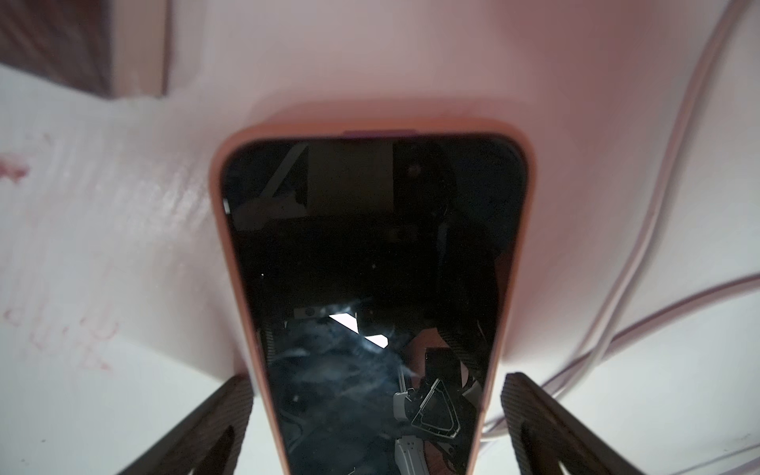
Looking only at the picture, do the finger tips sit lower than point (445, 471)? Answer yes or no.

No

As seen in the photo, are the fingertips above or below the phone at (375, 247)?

Below

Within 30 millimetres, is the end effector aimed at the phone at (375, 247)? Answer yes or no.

No

